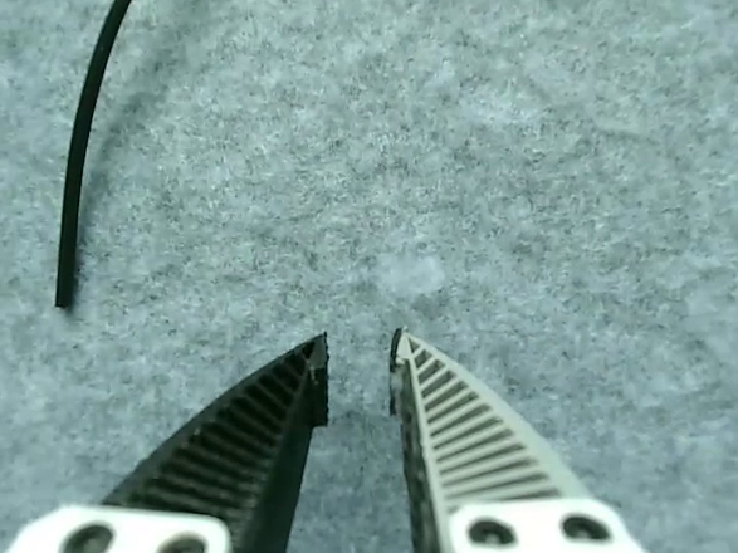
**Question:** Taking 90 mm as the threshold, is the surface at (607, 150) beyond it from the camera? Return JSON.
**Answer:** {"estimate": true}

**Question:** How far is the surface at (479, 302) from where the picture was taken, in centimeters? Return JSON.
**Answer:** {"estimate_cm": 13.6}

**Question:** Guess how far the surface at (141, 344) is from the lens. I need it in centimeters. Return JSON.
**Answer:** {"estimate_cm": 14.1}

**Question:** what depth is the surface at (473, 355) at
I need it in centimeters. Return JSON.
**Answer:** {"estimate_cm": 13.6}

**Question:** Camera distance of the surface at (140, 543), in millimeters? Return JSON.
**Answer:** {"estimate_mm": 70}

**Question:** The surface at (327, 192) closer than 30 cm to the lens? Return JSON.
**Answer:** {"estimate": true}

